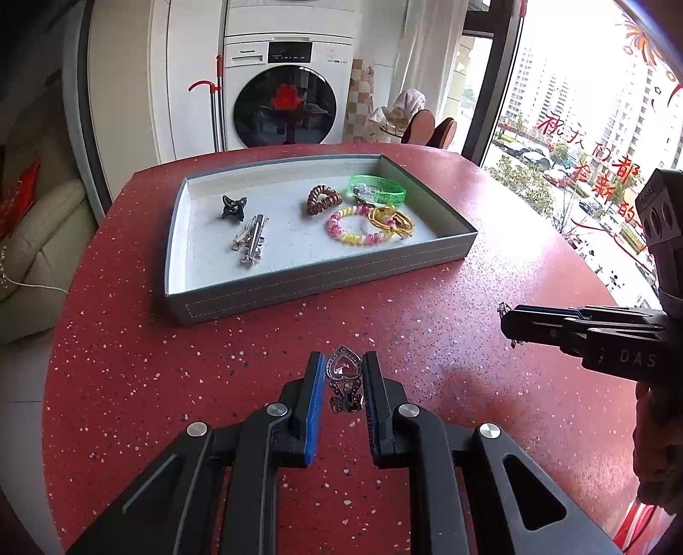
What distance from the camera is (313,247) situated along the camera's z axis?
9.79 inches

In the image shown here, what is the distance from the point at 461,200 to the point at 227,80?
1129mm

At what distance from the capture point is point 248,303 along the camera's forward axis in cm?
18.9

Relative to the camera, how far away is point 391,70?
1.082m

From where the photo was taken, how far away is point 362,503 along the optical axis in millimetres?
117

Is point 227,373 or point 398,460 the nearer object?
point 398,460

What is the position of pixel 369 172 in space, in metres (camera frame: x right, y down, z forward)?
(0.039, -0.187, 0.381)

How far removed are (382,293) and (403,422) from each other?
0.513 ft

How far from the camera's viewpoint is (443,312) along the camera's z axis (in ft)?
0.721

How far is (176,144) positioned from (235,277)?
48.31 inches

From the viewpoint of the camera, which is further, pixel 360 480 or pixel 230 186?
pixel 230 186

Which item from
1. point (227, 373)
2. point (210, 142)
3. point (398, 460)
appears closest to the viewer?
point (398, 460)

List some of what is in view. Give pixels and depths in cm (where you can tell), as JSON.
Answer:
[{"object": "silver clip", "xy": [252, 239], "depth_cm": 23.5}, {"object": "silver heart earring", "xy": [344, 369], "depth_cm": 12.5}, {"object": "washing machine", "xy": [286, 86], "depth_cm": 91.2}, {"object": "grey tray", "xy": [325, 280], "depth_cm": 20.5}, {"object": "window", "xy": [576, 128]}, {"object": "red speckled table", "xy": [171, 363], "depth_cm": 15.8}]

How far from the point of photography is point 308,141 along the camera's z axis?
46.28 inches

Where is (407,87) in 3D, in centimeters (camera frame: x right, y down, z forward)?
(31.4, -102.0, 99.5)

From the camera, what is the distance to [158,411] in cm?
13.3

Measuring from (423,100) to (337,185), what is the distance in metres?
0.984

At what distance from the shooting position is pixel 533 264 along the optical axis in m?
0.296
